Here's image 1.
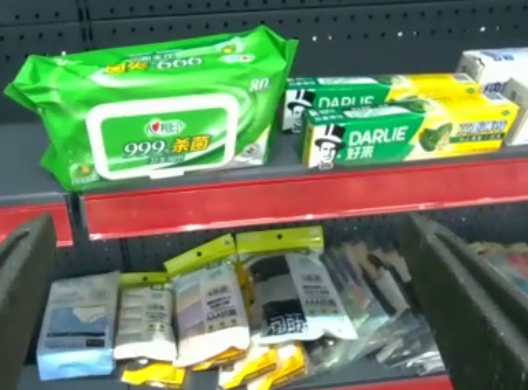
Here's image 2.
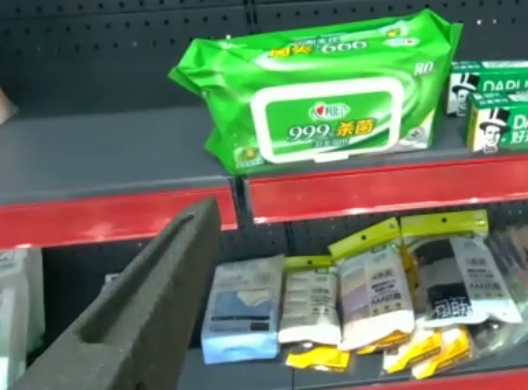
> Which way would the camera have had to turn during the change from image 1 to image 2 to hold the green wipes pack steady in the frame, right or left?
Right
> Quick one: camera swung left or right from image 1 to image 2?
Left
